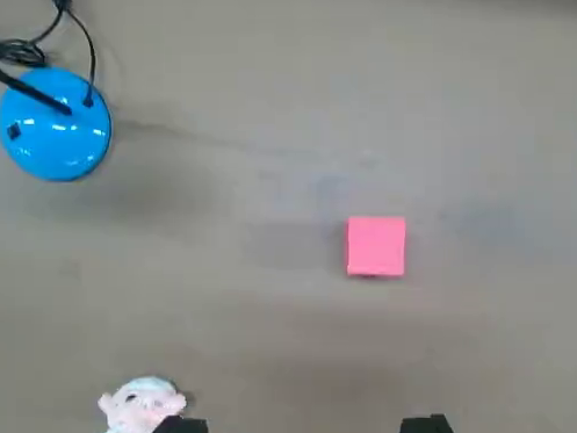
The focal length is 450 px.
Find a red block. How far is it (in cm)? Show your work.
Position in the image: (377, 246)
Endpoints: (345, 246), (405, 246)
Apparent size = 405 - 345 = 60 px
Physical size ≈ 6.4 cm
Distance = focal length × physical size / apparent size = 450 × 6.4 / 60 = 48.0 cm
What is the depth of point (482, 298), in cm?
60.9
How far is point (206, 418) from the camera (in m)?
0.625
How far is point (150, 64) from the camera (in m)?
0.572
